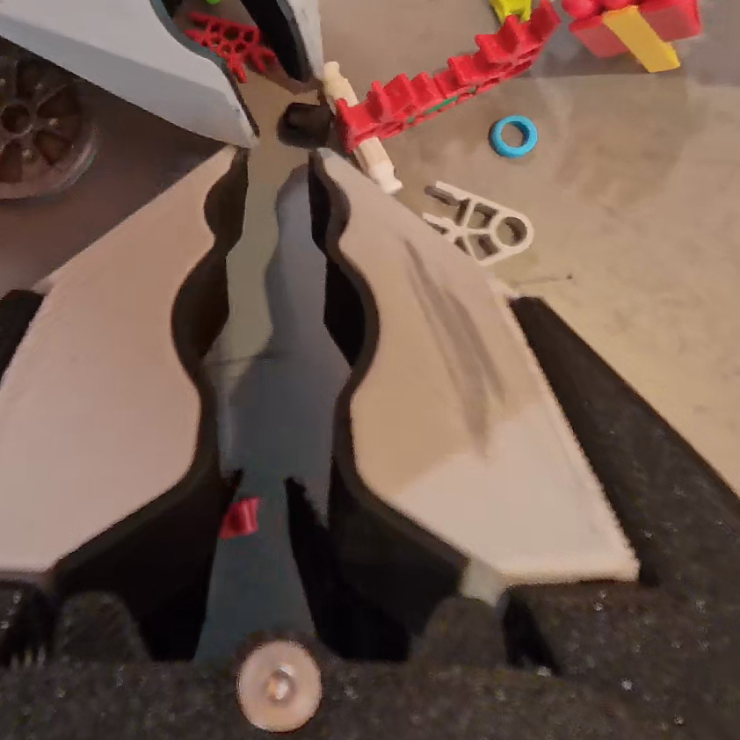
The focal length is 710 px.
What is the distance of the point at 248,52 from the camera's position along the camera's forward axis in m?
0.153

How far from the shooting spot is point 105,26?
0.103 meters

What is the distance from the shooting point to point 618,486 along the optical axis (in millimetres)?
78

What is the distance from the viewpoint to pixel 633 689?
0.064 meters
